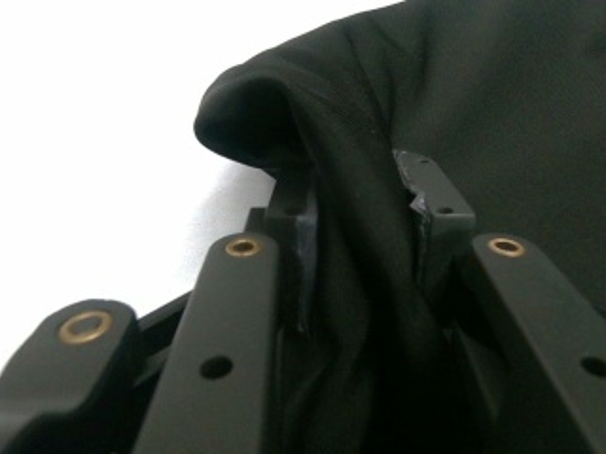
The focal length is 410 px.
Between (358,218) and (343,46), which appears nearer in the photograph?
(358,218)

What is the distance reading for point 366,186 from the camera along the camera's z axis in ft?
0.277

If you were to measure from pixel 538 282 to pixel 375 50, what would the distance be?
0.302 ft

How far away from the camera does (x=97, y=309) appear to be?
6.6 cm

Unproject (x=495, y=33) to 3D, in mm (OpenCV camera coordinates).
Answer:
(67, -67, 138)

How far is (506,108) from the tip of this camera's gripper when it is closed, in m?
0.074

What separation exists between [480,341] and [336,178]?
0.042 m

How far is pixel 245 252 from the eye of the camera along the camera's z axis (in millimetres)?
76

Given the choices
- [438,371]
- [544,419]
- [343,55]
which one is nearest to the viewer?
[544,419]

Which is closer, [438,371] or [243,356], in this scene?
[243,356]

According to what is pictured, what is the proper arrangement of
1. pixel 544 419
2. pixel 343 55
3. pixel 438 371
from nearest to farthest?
pixel 544 419 → pixel 438 371 → pixel 343 55

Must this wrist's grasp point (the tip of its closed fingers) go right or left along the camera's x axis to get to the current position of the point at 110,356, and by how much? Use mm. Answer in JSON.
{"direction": "left", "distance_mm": 37}

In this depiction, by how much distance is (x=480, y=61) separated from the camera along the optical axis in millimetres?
137

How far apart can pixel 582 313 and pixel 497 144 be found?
8.5 cm

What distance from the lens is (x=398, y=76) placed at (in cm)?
13.0

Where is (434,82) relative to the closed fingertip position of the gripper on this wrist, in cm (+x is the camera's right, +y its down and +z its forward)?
(3.3, -4.3, 2.6)

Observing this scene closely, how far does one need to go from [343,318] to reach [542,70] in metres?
0.122

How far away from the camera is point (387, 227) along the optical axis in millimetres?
82

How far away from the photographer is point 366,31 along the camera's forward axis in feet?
0.426

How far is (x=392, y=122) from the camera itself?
0.125 metres

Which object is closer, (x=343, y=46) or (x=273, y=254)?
(x=273, y=254)

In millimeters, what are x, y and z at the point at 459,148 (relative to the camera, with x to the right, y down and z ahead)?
(49, -25, 126)

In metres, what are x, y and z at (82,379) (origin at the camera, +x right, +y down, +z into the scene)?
(-0.028, 0.019, 0.053)

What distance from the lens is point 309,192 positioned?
9.1 centimetres

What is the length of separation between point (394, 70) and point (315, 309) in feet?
0.279

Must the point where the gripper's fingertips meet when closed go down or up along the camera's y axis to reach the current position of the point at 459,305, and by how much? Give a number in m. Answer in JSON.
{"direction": "down", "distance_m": 0.020}

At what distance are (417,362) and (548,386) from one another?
0.028 m
